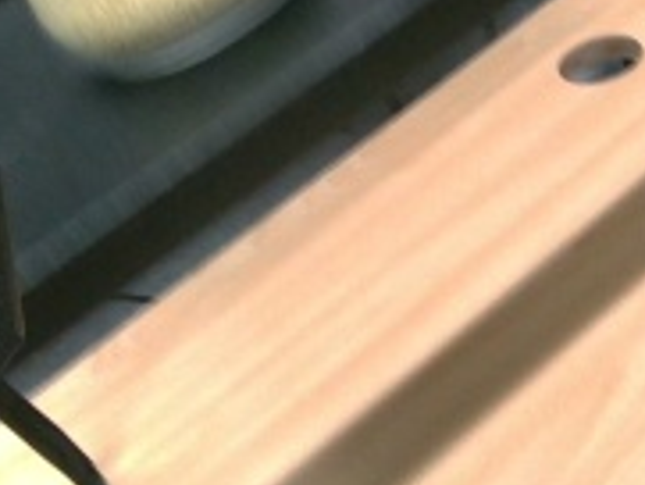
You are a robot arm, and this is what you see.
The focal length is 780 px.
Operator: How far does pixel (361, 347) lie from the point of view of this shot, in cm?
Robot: The depth is 30.2 cm.
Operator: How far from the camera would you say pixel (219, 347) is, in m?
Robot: Somewhere near 0.336 m.
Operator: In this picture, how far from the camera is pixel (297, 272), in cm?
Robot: That's 35.0 cm.
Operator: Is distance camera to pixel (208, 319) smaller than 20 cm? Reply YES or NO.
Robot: NO
